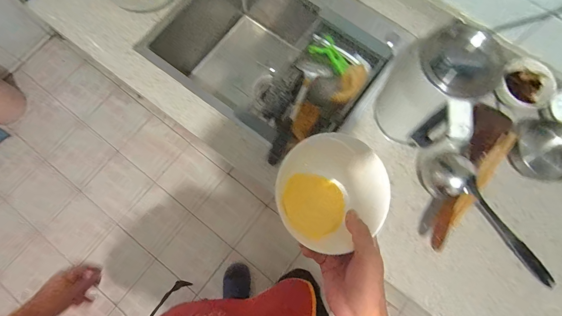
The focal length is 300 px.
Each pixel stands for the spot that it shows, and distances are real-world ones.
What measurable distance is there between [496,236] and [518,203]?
0.399 ft

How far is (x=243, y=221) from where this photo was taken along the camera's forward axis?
1477 mm

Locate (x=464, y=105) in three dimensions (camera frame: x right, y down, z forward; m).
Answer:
(0.292, -0.083, 0.473)

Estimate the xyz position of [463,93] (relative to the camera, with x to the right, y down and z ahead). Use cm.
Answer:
(30.8, -10.8, 50.3)

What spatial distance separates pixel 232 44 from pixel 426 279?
2.993ft

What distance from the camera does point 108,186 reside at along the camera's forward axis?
61.60 inches

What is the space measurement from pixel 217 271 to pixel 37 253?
93.3 cm

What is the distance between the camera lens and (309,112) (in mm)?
749

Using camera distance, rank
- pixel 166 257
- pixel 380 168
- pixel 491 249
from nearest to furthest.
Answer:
pixel 380 168 → pixel 491 249 → pixel 166 257

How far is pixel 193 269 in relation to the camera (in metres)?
1.439

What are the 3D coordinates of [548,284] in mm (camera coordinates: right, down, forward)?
(539, 254, 601)

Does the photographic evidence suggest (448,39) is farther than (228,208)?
No

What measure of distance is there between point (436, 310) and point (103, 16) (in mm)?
1045

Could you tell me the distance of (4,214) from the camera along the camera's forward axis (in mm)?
1535

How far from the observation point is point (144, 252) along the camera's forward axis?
4.769ft

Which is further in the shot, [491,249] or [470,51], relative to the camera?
[491,249]

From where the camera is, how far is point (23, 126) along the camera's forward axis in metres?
1.628

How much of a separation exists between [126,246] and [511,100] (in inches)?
62.65

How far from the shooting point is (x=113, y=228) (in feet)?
4.810

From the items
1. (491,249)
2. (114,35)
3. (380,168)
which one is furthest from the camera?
(114,35)

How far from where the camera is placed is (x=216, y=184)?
60.33 inches

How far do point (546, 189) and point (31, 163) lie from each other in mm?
2125

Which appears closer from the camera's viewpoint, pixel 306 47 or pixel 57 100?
pixel 306 47
